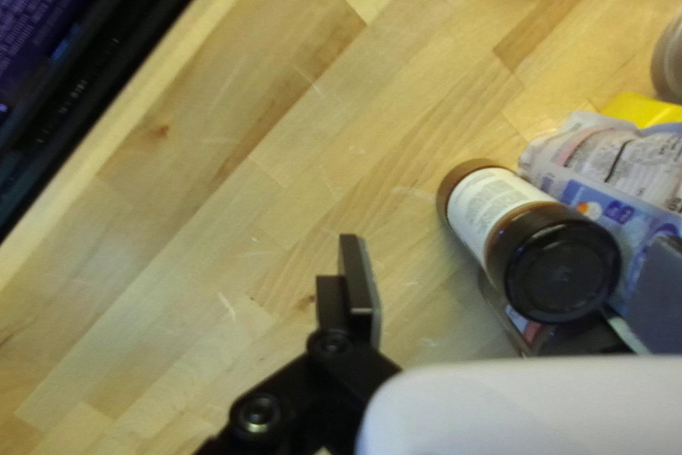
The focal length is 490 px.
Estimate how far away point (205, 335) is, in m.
0.32
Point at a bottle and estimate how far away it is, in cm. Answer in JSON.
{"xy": [548, 255], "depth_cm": 18.4}
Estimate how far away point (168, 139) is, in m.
0.28
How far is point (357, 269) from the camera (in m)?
0.14
